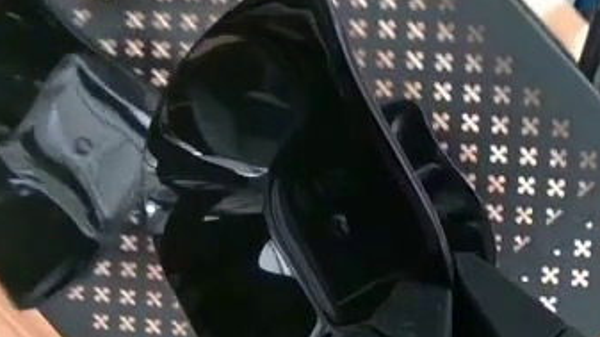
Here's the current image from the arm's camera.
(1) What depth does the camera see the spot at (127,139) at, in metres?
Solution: 0.242 metres
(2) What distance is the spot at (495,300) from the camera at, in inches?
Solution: 3.1 inches
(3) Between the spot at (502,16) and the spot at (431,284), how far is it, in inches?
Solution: 6.0 inches
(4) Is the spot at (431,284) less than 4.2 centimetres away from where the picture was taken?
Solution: no
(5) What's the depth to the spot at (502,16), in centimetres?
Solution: 20.6 centimetres
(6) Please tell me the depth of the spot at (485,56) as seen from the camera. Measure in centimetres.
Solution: 20.9 centimetres
